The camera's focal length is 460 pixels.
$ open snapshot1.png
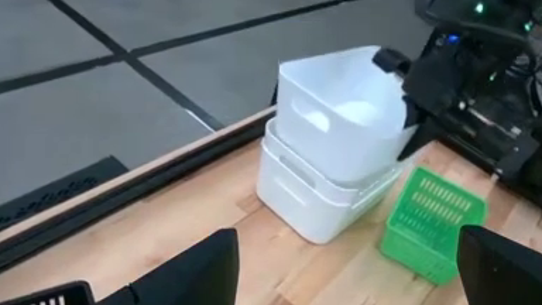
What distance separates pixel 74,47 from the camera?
7.3 ft
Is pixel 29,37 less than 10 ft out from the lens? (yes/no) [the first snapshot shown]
yes
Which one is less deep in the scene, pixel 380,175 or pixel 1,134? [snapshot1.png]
pixel 380,175
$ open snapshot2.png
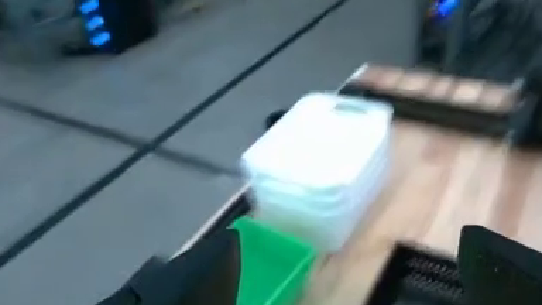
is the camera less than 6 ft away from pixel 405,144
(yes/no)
yes
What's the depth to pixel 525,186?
2.2 ft
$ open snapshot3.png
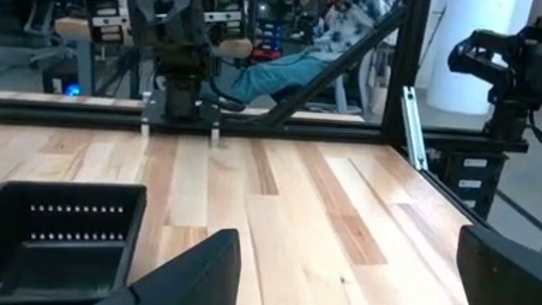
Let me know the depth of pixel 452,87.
11.8 ft
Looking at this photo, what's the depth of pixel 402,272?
1.4 ft
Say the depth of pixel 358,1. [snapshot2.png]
12.5 ft
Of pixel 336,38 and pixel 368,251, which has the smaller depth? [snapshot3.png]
pixel 368,251
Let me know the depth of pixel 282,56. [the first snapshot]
8.8 ft
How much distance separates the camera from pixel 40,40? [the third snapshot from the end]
7.2 ft
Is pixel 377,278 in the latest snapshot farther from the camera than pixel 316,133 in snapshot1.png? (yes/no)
no
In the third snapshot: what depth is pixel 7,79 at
13.3 ft
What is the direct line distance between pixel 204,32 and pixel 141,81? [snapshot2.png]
2.6 ft
